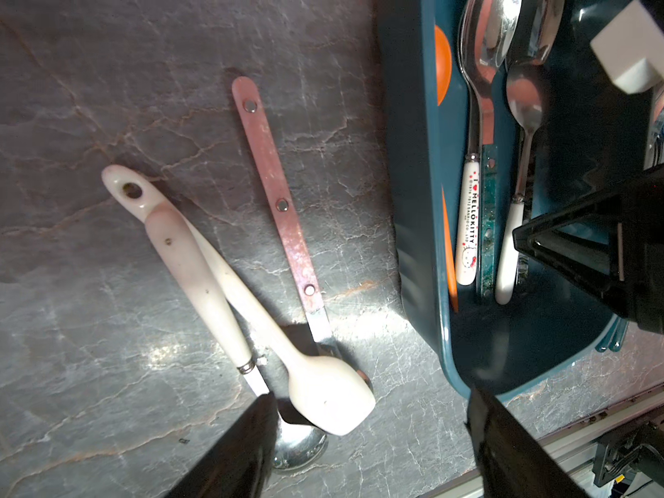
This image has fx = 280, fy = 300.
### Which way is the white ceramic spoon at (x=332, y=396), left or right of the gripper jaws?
left

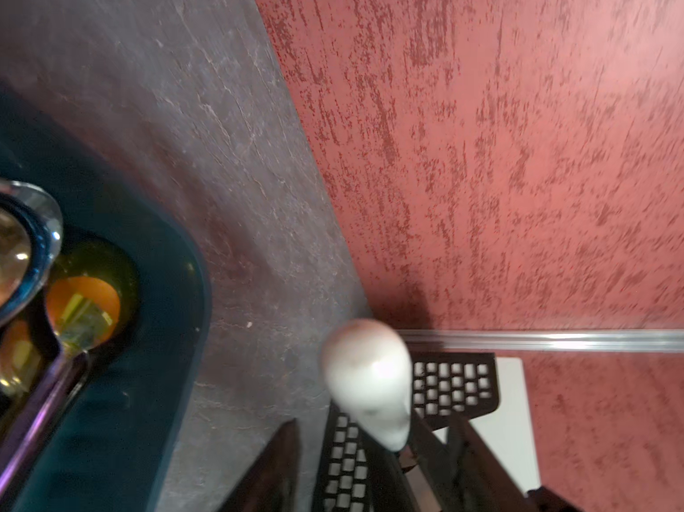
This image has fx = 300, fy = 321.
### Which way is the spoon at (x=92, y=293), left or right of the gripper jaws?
left

